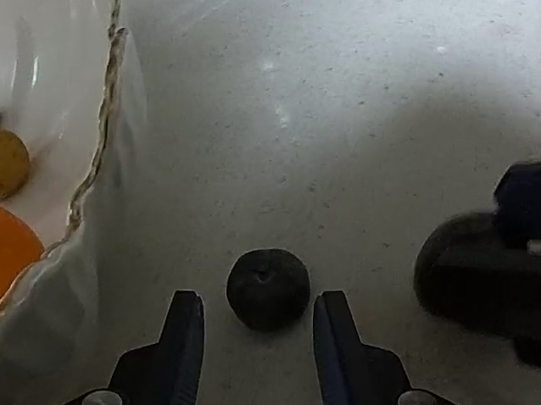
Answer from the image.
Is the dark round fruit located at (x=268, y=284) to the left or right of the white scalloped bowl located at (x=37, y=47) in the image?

right

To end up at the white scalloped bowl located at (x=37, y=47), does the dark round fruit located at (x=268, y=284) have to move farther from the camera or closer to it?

farther

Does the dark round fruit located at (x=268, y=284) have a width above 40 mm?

No.

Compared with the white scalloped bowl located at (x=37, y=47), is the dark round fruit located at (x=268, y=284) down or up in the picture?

down

